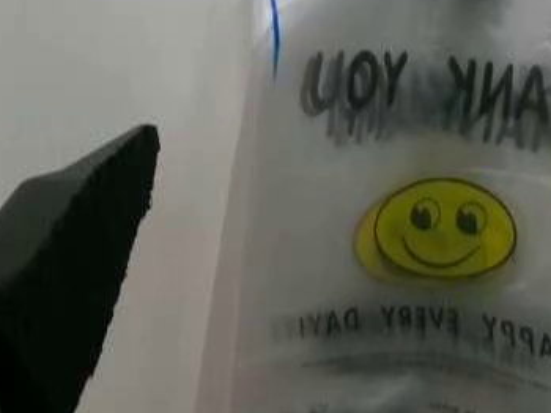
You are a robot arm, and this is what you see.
The estimate for the length of the yellow smiley seen at (440,227) is 11.9 cm.
Seen from the camera, the yellow smiley seen at (440,227) lies at a depth of 39.2 cm.
